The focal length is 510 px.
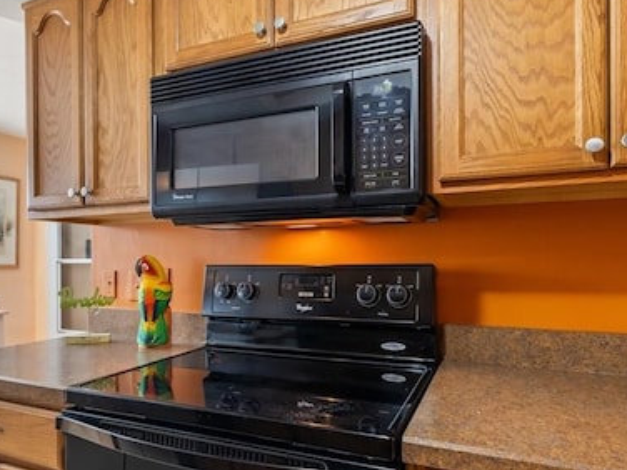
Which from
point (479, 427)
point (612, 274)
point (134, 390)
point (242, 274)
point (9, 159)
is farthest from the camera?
point (9, 159)

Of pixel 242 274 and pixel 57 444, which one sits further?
pixel 242 274

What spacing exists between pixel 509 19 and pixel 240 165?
27.5 inches

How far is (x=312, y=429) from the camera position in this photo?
2.90 ft

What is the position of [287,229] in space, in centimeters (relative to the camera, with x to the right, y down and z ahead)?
(-9, -1, 166)

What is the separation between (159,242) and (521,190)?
124cm

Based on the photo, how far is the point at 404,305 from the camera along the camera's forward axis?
140 centimetres

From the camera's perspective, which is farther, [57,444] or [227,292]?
[227,292]

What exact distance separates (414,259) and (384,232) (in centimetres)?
12

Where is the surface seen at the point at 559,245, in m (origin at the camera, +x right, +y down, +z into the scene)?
(0.64, 0.03, 1.38)

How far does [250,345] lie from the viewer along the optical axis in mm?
1568

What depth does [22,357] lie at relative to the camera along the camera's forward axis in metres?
1.43

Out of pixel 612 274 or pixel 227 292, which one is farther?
pixel 227 292

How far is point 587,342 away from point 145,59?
1.46m

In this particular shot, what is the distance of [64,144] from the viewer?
1.68 m

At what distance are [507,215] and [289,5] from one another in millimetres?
798

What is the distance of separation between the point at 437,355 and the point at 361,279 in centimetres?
30

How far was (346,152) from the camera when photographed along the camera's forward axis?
4.06 ft

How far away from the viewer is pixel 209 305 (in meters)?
1.64

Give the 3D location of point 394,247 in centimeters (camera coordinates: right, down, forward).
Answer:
(24, 4, 154)

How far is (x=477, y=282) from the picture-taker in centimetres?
145

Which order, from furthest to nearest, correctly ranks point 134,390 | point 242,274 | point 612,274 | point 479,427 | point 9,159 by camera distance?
point 9,159 > point 242,274 > point 612,274 > point 134,390 > point 479,427

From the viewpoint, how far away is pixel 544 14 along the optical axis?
44.6 inches
